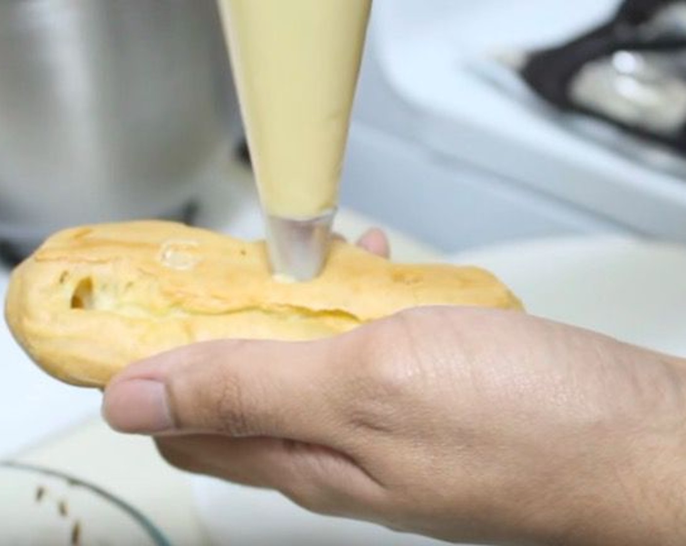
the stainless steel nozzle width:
0.02 metres
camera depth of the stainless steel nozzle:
0.47 metres
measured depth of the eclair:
0.46 metres
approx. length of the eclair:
0.12 metres
